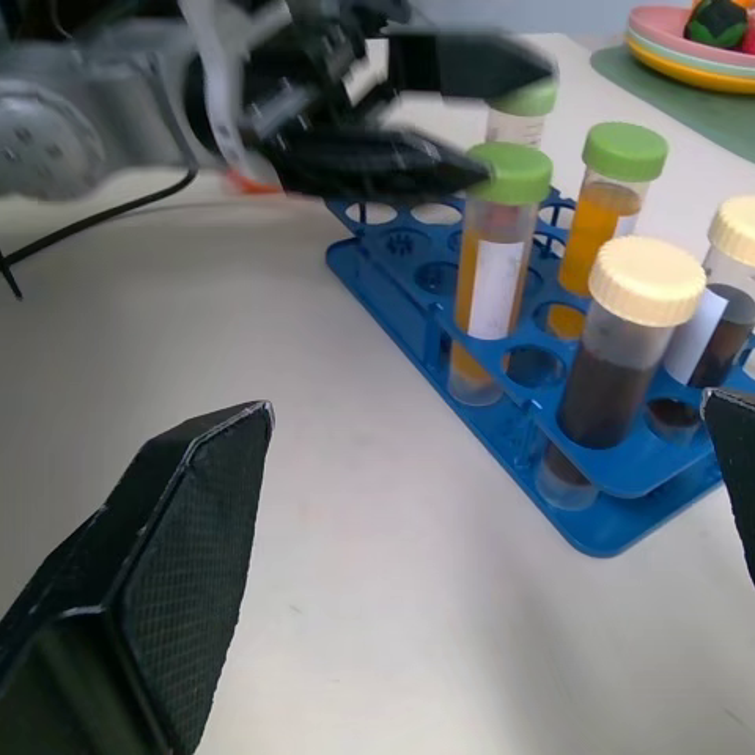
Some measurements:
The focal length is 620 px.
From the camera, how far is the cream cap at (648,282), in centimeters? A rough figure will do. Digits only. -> 18
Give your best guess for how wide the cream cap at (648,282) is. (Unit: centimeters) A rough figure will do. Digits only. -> 3
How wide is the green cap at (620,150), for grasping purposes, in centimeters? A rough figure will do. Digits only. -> 3
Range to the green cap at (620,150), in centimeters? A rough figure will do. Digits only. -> 25
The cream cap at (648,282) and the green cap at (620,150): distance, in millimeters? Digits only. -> 94
